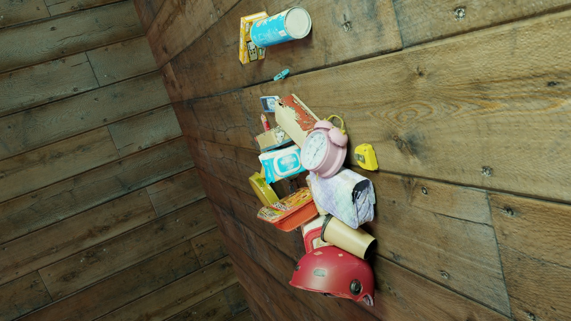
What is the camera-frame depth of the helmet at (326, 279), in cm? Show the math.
Edges: (295, 267), (374, 286)
Actual span parallel to the image plane ≈ 22.1 cm
Span in the image = √((374 − 295)² + (286 − 267)²) = 81 px
Focal length ≈ 410 px
Distance from the camera = focal length × actual span ÷ span in the image = 410 × 22.1 ÷ 81 = 111.9 cm
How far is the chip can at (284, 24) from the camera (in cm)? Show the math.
Edges: (250, 34), (311, 19)
Actual span parallel to the image plane ≈ 15.4 cm
Span in the image = √((311 − 250)² + (34 − 19)²) = 63 px
Distance from the camera = focal length × actual span ÷ span in the image = 410 × 15.4 ÷ 63 = 100.2 cm
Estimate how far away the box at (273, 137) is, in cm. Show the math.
Edges: (258, 145), (286, 133)
Actual span parallel to the image plane ≈ 9.4 cm
Span in the image = √((286 − 258)² + (145 − 133)²) = 30 px
Distance from the camera = focal length × actual span ÷ span in the image = 410 × 9.4 ÷ 30 = 128.5 cm
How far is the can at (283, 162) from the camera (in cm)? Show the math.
Edges: (272, 166), (300, 158)
Actual span parallel to the image plane ≈ 9.5 cm
Span in the image = √((300 − 272)² + (166 − 158)²) = 29 px
Distance from the camera = focal length × actual span ÷ span in the image = 410 × 9.5 ÷ 29 = 134.3 cm
